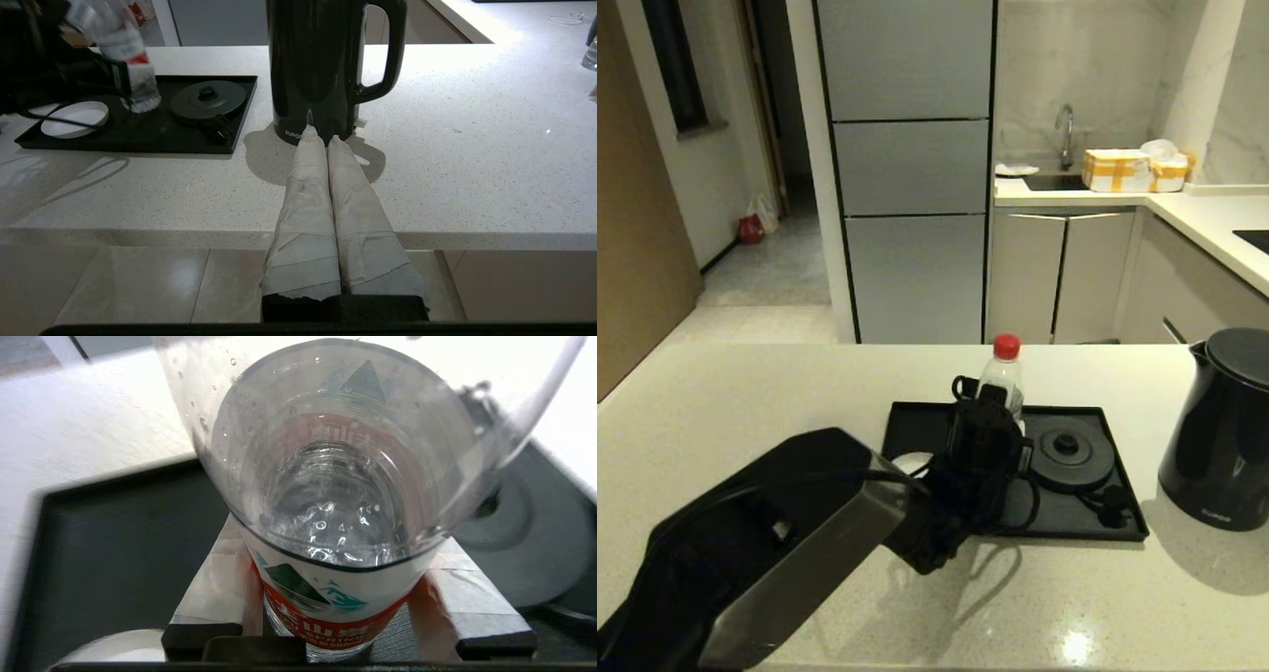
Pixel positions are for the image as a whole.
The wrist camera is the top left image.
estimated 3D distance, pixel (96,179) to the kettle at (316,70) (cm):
34.8
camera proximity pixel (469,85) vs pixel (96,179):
pixel (96,179)
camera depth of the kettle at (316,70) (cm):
38.5
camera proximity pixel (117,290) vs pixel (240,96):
pixel (240,96)
